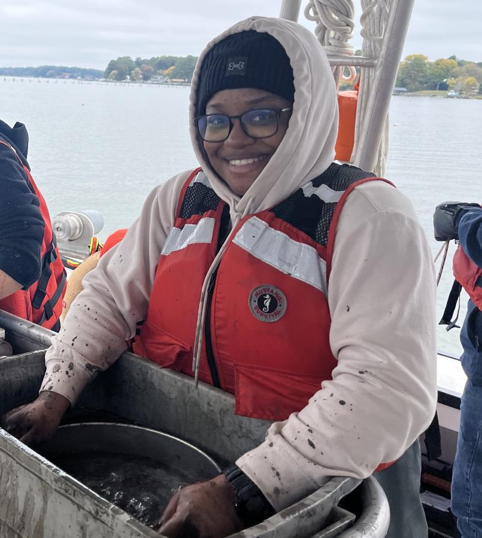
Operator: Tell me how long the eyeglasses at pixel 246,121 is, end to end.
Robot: 13.8 cm
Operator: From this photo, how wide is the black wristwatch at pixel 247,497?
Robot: 3.6 cm
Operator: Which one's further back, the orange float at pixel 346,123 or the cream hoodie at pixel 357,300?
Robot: the orange float
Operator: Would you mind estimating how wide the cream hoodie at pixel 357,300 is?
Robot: 54.8 cm
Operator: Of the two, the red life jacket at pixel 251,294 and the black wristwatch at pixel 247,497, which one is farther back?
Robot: the red life jacket
